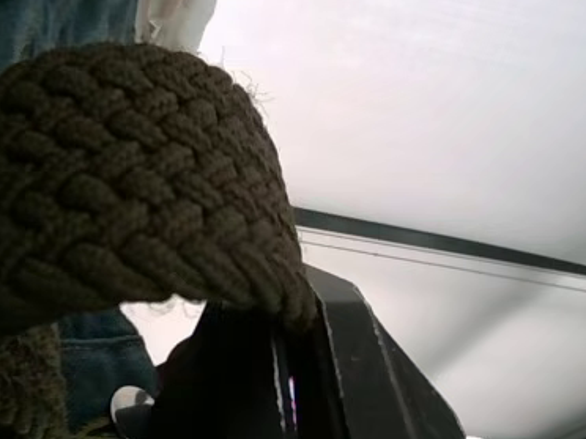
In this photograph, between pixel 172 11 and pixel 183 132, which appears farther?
pixel 172 11

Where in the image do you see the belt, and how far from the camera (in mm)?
[118, 169], 64 mm

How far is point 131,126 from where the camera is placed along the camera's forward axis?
0.067m

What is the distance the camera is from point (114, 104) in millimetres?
67

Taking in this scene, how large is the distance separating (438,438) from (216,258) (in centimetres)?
3.0

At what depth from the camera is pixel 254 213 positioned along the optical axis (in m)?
0.071

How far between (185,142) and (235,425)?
3.1 centimetres

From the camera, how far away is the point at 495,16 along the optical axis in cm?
96.0

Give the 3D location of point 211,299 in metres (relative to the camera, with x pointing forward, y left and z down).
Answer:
(0.066, 0.009, 0.009)

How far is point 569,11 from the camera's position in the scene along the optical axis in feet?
3.110

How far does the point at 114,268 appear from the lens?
6.0 centimetres

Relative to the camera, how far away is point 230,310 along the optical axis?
0.077 metres

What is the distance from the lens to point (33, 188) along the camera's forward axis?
6.3cm

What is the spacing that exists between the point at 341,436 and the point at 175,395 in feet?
0.064

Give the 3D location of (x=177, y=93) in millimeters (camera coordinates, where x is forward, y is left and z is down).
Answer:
(72, 14, -15)

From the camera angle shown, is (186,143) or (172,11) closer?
(186,143)

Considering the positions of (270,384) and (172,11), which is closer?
(270,384)

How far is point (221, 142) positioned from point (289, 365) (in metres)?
0.028
